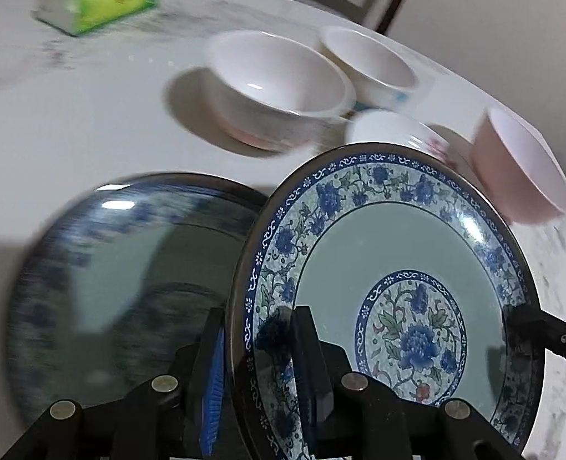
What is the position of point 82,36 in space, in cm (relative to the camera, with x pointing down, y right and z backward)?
(-21.6, -21.8, -28.6)

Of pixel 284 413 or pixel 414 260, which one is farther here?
pixel 414 260

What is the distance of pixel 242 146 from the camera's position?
0.876 ft

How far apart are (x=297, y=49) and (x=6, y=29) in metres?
0.361

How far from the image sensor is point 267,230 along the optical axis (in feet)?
0.427

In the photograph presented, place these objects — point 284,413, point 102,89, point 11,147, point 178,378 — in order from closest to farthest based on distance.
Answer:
1. point 178,378
2. point 284,413
3. point 11,147
4. point 102,89

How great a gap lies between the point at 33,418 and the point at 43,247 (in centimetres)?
9.1

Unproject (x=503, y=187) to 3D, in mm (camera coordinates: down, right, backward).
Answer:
(-43, 229, -298)

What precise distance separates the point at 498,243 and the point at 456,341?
7.2 centimetres

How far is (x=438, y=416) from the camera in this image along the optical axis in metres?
0.069

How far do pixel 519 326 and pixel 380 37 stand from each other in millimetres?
561

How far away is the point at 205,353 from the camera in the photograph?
0.298 feet

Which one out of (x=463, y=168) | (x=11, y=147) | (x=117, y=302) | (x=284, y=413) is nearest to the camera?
(x=284, y=413)

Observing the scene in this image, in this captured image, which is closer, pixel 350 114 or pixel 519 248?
pixel 519 248

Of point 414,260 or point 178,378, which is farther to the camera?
point 414,260

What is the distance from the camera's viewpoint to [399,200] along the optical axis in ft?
0.578

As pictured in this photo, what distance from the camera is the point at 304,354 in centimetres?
9.3

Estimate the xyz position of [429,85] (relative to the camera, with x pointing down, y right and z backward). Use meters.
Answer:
(-0.237, 0.245, -0.493)

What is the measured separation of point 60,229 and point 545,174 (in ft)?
1.679

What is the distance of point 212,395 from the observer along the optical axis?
80 millimetres

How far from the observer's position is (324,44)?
0.973ft

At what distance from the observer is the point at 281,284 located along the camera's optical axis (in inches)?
5.16

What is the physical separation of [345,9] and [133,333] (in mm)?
1214
